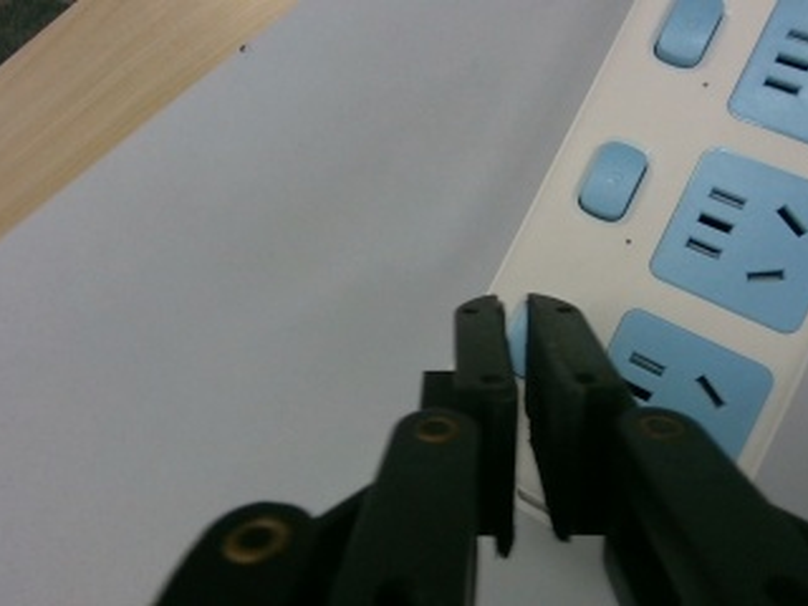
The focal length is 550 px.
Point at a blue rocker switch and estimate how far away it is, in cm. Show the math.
Pixel: (619, 165)
Opposite edges: (594, 215), (628, 148)
Size in pixels = sqrt((628 - 594)^2 + (215 - 148)^2) = 75 px
Actual size: about 1.8 cm
Depth = focal length * actual size / size in pixels = 550 * 1.8 / 75 = 13.2 cm
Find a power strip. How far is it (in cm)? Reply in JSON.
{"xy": [698, 223], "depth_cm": 12.4}
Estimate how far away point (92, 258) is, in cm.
19.5
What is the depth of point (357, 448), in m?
0.164
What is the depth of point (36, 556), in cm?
18.0
